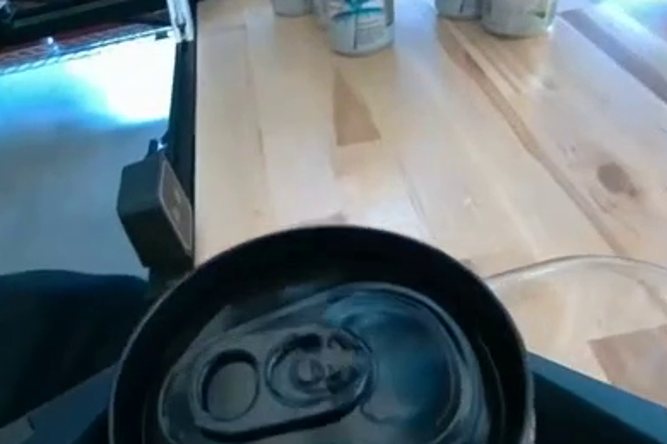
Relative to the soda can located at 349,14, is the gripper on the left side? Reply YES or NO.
YES
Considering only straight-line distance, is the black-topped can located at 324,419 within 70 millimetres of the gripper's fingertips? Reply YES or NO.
YES
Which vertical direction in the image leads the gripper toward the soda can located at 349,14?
up
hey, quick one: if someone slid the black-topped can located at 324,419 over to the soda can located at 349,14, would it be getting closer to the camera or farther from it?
farther
